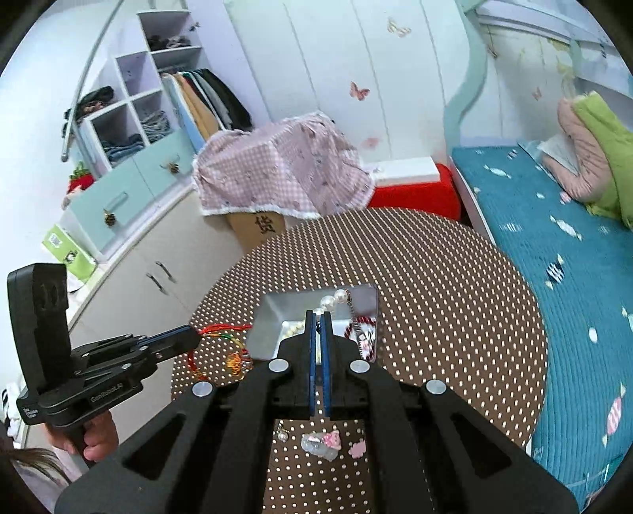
- Could you work out the distance between point (446, 125) and point (395, 311), in cm? Reply in plain English.
- Straight-line distance, point (446, 125) to point (395, 311): 141.9 cm.
- Tell me the distance from the viewpoint to point (149, 161). Report lengths in cm. Reply in plain English.
- Point (149, 161) sits 88.0 cm from the camera.
- Is point (395, 311) nearer to the camera than point (446, 125), or the other way round? Reply in plain English.
- Measured from the camera, the closer of point (446, 125) and point (395, 311) is point (395, 311).
- How far is point (410, 84) away from point (317, 114), in cm? Reply in plain English.
- A straight line from point (410, 84) to point (317, 114) would be 59.9 cm long.
- At what distance from the camera does point (410, 84) appear, in cm? Reply in plain English.
- Looking through the camera, point (410, 84) is about 109.0 cm away.
- how far apart point (149, 161) and point (150, 216)
Report lengths in cm. Reply in plain English.
- Point (149, 161) and point (150, 216) are 26.4 cm apart.
- Depth-wise, how much farther is point (317, 114) than point (306, 186), in cm? Reply in plain English.
- The extra depth of point (317, 114) over point (306, 186) is 18.7 cm.
- How far is point (150, 216) from me, looking through this camera, in cm? Reply in plain English.
- Seen from the camera, point (150, 216) lies at a depth of 90.7 cm.
